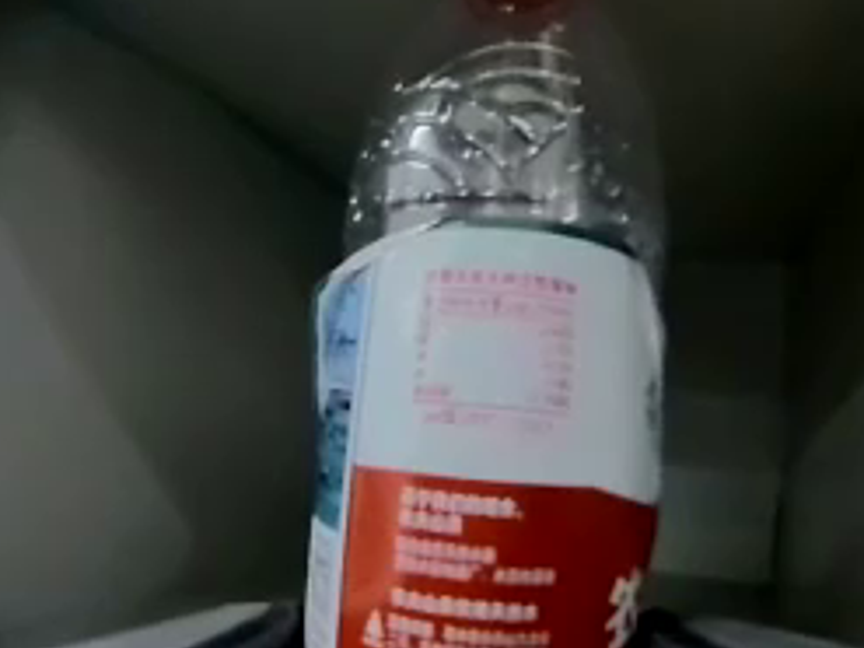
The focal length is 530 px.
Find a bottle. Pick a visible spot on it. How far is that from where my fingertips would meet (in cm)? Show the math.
Where the fingertips would meet: pixel (416, 602), depth ≈ 10.7 cm
Bottle: pixel (491, 341), depth ≈ 7.4 cm
Forward = object depth - fingertip depth = 7.4 - 10.7 = -3.3 cm
Right of the fingertips ≈ 1.3 cm
Down from the fingertips ≈ -5.5 cm
Straight-line distance = √(forward² + right² + down²) = √((-3.3)² + 1.3² + (-5.5)²) = 6.5 cm
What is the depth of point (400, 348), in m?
0.077
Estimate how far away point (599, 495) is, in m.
0.073
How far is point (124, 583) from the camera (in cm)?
18.9
